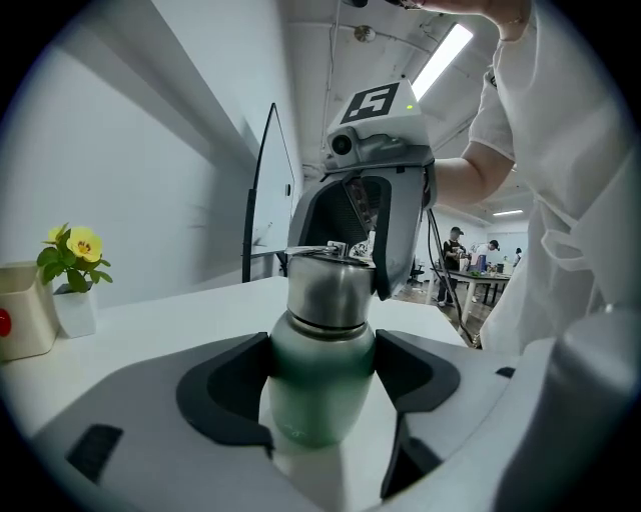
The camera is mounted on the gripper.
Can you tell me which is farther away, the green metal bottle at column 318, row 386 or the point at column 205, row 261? That would be the point at column 205, row 261.
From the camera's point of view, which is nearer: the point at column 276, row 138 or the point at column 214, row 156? the point at column 214, row 156
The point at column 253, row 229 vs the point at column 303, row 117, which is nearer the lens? I'd say the point at column 253, row 229.
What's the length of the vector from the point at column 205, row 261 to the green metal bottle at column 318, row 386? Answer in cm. 97.4 cm or so.
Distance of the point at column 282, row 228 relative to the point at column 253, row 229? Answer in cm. Somewhere around 79.5 cm.
